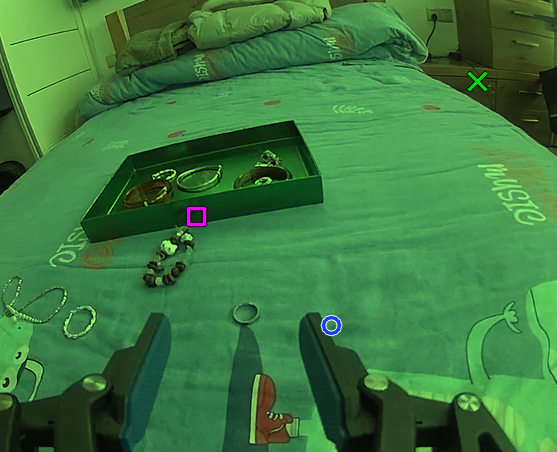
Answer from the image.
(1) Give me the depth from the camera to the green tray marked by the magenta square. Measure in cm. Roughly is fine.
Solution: 37 centimeters
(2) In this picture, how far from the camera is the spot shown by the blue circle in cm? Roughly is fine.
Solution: 24 centimeters
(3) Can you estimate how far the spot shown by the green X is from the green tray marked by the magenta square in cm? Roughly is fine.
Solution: 158 centimeters
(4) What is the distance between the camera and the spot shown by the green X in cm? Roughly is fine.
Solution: 128 centimeters
